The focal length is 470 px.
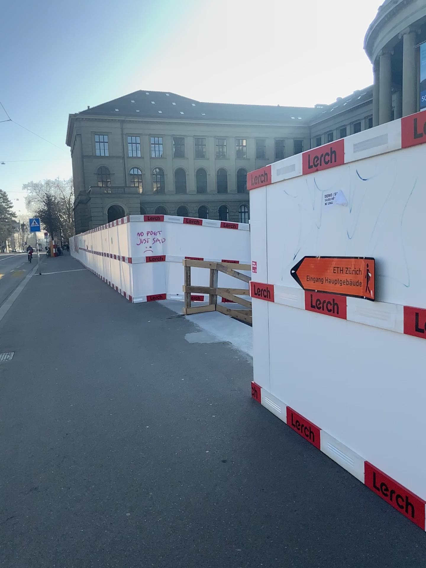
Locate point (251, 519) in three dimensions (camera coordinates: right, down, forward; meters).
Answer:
(0.21, 1.31, 2.56)

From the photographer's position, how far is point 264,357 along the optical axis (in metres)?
4.19

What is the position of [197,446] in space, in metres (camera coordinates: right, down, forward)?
(-0.11, 1.24, 3.47)

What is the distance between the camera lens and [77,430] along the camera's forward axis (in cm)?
384

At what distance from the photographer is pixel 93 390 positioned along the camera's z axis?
15.8 feet

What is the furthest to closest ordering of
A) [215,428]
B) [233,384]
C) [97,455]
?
[233,384] → [215,428] → [97,455]

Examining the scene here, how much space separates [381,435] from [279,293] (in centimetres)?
142

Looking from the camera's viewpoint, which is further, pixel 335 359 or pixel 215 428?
pixel 215 428

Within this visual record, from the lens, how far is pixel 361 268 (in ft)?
9.17

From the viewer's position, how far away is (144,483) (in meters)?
3.00

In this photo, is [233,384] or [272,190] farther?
[233,384]

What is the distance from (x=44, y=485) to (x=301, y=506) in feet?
5.36

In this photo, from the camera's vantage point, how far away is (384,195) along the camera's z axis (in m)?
2.58

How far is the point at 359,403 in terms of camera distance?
2.88m

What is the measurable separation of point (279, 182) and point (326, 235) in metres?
0.76

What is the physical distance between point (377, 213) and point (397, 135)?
422 millimetres

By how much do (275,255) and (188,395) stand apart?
171 cm

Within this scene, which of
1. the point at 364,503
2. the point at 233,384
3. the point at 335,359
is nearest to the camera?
the point at 364,503

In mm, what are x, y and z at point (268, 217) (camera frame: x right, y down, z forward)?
(471, -504, 3934)

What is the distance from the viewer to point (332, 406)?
319cm

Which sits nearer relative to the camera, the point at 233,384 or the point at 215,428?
the point at 215,428

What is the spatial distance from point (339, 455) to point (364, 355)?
0.77 metres

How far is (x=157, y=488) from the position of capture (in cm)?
294
